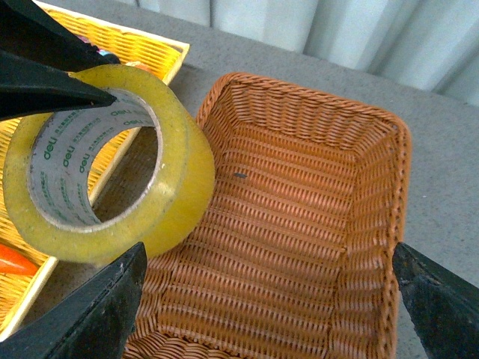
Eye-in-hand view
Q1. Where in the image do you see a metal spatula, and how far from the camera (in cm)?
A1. This image doesn't seem to have a metal spatula in it.

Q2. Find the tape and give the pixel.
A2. column 180, row 186

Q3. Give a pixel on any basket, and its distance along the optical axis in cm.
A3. column 300, row 224, 34.4 cm

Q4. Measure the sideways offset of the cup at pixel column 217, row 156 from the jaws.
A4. No cup in view, so I can't say.

